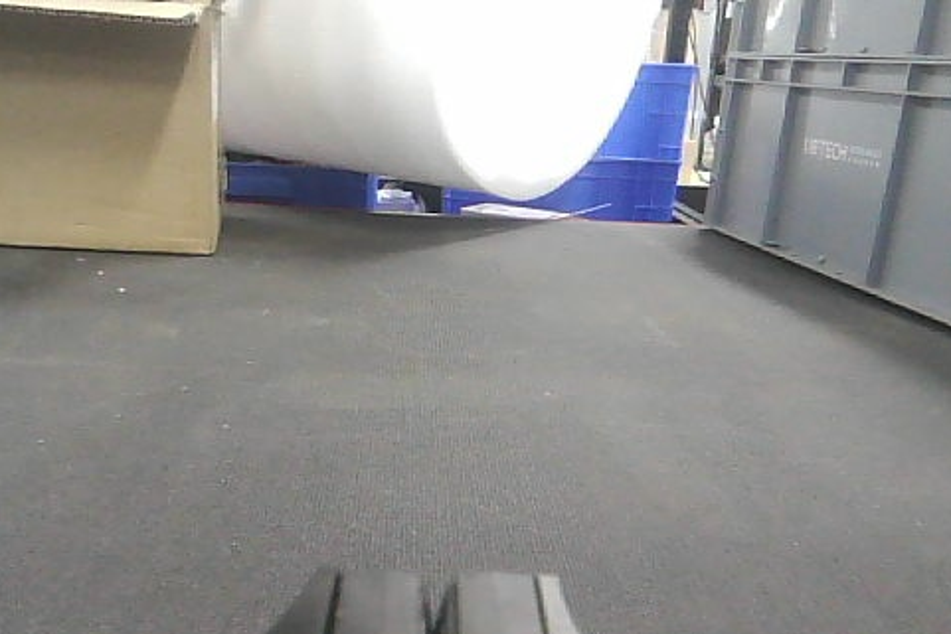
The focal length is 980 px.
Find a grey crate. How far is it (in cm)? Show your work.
Location: (908, 178)
Opposite edges: (888, 296), (894, 59)
Size in pixels = sqrt((894 - 888)^2 + (296 - 59)^2) = 237 px
Physical size: about 22.2 cm
Depth = focal length * physical size / size in pixels = 980 * 22.2 / 237 = 91.8 cm
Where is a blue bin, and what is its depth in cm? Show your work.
Location: (649, 127)
Opposite edges: (639, 157), (655, 63)
Size in pixels = sqrt((655 - 639)^2 + (157 - 63)^2) = 95 px
Physical size: about 14.1 cm
Depth = focal length * physical size / size in pixels = 980 * 14.1 / 95 = 145.5 cm
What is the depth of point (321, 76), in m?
1.109
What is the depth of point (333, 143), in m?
1.183
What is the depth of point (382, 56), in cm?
104.7
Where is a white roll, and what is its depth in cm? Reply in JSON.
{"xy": [497, 97], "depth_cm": 110.2}
